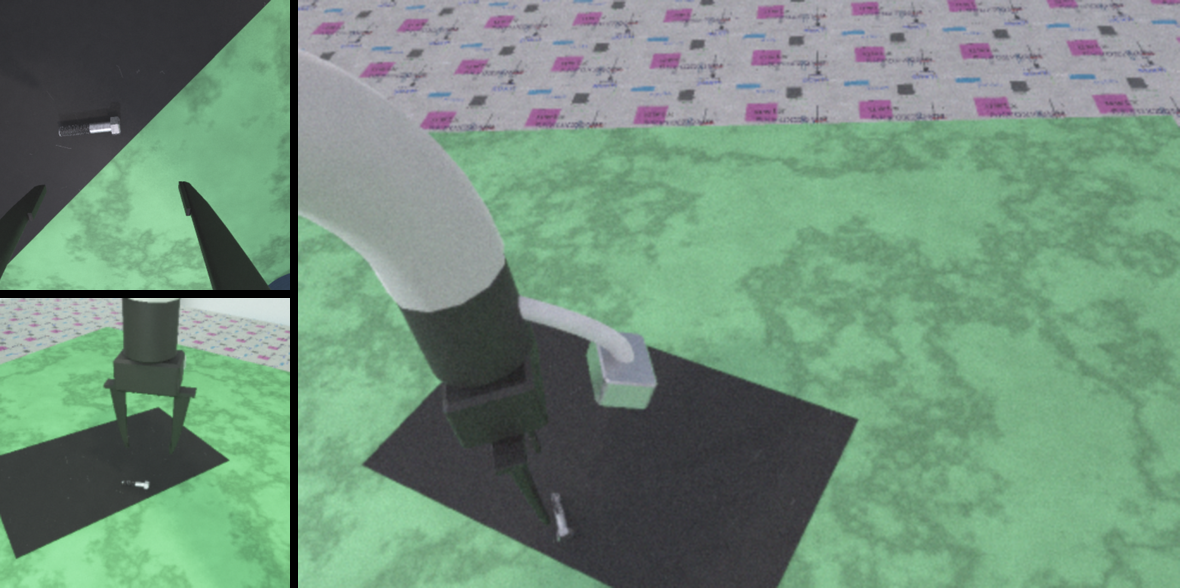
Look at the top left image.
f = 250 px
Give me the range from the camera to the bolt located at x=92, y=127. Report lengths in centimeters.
Maybe 18.8 cm.
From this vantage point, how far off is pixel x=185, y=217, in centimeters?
Depth: 25.3 cm.
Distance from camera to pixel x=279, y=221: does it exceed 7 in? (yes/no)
yes
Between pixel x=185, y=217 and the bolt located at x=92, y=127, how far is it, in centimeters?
Straight line: 13.3 cm.
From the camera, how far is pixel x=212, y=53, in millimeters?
Depth: 181 mm.
